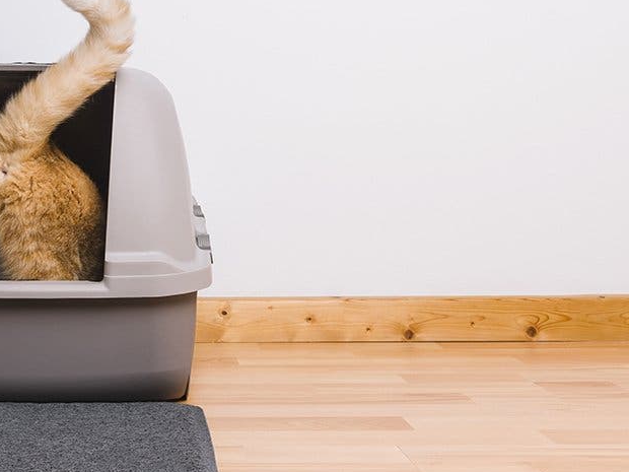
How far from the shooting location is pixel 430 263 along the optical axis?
2.01 m

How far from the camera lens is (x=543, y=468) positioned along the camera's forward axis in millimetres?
1154

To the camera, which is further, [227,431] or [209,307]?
[209,307]

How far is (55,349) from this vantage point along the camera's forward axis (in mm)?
1358

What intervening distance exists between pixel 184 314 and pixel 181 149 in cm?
26

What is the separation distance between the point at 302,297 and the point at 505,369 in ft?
1.54

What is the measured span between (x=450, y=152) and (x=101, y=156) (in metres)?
0.79

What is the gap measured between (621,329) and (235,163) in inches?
37.0

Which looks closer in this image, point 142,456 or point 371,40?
point 142,456

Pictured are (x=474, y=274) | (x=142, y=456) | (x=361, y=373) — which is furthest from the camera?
(x=474, y=274)

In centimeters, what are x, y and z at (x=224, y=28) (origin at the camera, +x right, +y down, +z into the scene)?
(-19, -44, 189)

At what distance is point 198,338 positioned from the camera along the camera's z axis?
1.95 m

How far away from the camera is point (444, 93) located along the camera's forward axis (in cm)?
198

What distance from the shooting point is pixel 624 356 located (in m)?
1.90

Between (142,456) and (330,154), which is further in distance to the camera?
(330,154)

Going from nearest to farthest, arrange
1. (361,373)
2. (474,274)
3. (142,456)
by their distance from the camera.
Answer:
1. (142,456)
2. (361,373)
3. (474,274)

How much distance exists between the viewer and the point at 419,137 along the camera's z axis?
78.0 inches

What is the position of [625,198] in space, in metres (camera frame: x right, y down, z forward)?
(0.69, -0.08, 2.05)

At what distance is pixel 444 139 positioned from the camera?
199 centimetres

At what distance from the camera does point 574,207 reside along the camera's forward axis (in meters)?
2.04

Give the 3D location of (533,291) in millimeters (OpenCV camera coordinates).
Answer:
(488, 125, 2043)

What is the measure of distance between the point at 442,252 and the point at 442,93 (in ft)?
1.14

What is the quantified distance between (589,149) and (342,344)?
700mm
